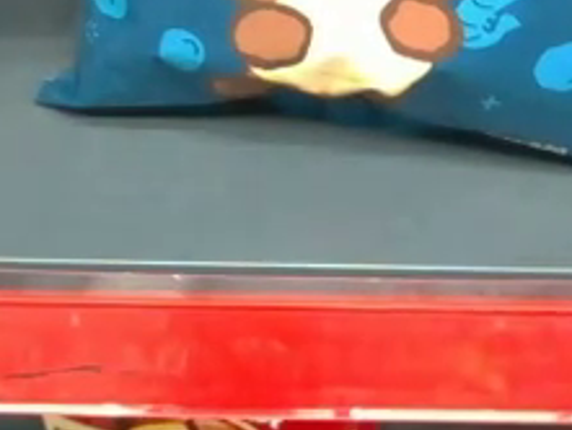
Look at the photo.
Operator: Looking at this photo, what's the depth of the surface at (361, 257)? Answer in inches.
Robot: 10.9 inches
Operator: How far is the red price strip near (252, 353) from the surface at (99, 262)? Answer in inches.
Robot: 2.2 inches
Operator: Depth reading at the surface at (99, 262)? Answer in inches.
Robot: 10.6 inches
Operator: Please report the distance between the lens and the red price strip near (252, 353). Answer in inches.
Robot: 10.7 inches
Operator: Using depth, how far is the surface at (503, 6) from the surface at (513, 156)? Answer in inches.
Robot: 3.0 inches
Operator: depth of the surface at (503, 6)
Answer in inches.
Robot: 9.9 inches
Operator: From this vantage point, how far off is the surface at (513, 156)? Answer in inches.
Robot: 12.3 inches
